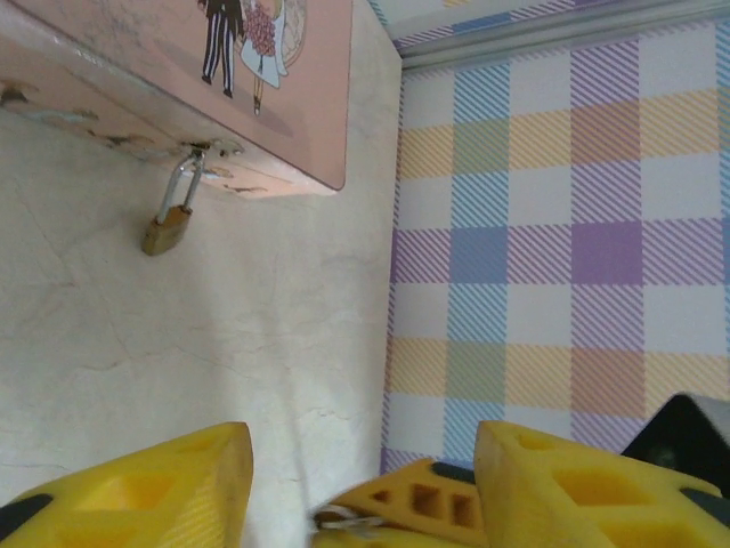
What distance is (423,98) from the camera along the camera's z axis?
0.765m

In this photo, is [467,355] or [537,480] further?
[467,355]

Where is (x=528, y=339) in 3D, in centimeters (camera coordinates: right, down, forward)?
(24.7, 9.3, 64.9)

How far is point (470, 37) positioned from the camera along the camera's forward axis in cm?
70.9

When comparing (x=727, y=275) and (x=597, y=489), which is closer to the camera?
(x=597, y=489)

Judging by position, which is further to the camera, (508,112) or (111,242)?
(508,112)

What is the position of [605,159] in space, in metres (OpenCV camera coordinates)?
(0.354, -0.167, 0.637)

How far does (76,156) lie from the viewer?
24.0cm

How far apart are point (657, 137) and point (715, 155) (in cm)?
7.2

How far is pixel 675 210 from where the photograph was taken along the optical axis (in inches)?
23.35

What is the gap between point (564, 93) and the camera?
671 millimetres

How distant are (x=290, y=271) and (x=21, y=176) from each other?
242mm

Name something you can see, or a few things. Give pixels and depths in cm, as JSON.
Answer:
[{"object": "pink tin", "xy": [319, 103], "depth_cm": 30.9}]

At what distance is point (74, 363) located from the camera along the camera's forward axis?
24.0cm

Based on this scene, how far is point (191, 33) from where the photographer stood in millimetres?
202

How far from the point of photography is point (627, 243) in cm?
61.2

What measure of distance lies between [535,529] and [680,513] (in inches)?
0.73

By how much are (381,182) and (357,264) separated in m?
0.146
